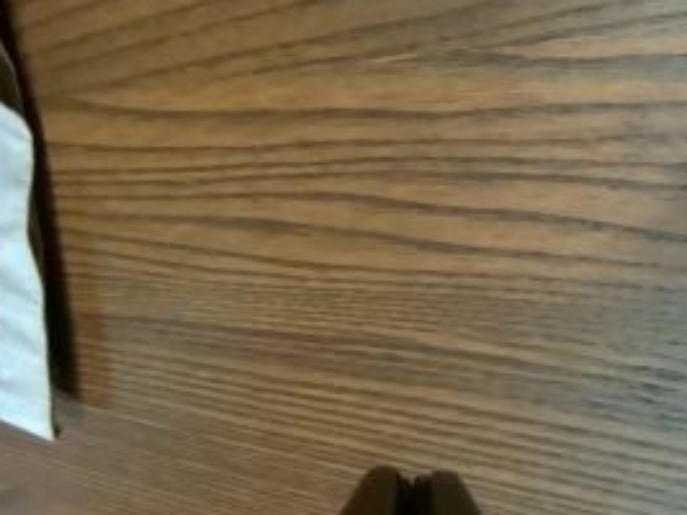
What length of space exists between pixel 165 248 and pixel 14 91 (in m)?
0.07

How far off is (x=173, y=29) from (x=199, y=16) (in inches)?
0.40

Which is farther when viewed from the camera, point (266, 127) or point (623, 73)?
point (266, 127)

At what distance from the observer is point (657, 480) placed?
0.628 feet

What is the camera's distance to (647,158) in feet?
0.54

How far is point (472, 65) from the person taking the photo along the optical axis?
17.7cm

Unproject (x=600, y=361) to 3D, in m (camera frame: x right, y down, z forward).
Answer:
(0.059, 0.024, 0.188)

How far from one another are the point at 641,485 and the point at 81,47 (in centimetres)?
19.2

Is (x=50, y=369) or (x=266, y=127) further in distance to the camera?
(x=50, y=369)

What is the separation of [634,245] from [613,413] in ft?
0.14

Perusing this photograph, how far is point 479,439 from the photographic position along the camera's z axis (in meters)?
0.22

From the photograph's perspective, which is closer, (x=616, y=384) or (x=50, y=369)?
(x=616, y=384)

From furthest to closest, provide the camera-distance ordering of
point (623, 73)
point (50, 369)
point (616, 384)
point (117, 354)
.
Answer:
1. point (50, 369)
2. point (117, 354)
3. point (616, 384)
4. point (623, 73)

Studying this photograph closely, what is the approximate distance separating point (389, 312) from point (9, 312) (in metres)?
0.15

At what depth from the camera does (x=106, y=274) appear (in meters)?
0.28

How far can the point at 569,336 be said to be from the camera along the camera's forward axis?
0.19 meters

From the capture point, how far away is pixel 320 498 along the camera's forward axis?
0.860 ft

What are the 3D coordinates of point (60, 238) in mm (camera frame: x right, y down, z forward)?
(-93, -7, 286)

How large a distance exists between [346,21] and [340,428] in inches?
4.58

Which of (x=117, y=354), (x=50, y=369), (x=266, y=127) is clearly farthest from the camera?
(x=50, y=369)

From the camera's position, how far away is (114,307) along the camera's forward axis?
0.928 feet

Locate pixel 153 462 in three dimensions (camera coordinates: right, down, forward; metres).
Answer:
(-0.066, 0.072, 0.306)

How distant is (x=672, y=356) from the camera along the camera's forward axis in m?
0.18
